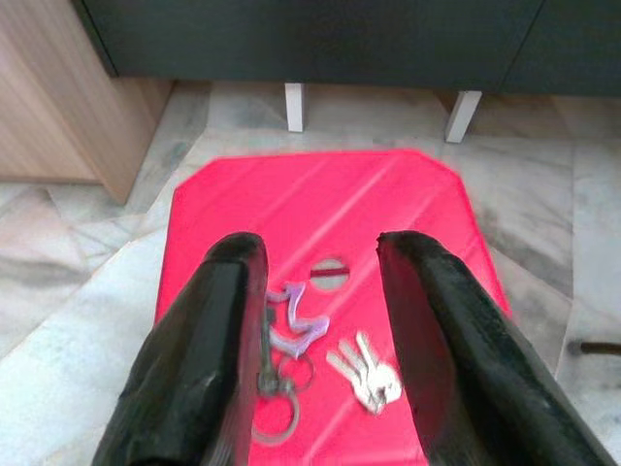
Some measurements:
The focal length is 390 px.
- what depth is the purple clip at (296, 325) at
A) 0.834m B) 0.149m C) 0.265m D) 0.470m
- C
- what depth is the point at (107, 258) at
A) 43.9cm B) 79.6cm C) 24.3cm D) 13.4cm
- B
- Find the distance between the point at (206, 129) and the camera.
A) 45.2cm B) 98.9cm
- B
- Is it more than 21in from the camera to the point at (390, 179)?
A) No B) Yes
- A
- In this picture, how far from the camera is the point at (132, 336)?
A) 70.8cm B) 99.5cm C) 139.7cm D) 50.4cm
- A
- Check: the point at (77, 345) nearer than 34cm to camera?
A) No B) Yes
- A
